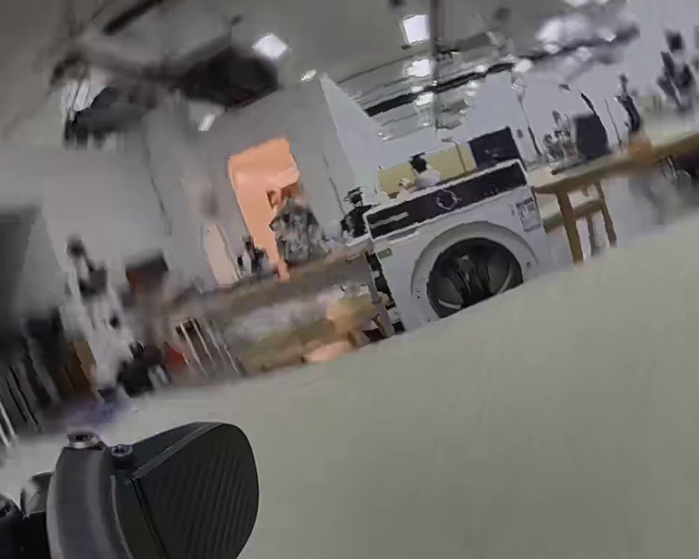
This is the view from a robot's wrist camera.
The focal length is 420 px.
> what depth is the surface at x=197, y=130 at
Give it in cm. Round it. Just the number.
605
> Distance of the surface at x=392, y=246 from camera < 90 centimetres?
No
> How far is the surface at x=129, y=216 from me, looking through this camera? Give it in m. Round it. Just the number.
5.67
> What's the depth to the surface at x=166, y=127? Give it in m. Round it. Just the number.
5.92
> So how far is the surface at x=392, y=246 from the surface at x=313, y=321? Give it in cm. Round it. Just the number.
90
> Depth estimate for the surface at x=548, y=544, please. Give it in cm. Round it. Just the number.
29
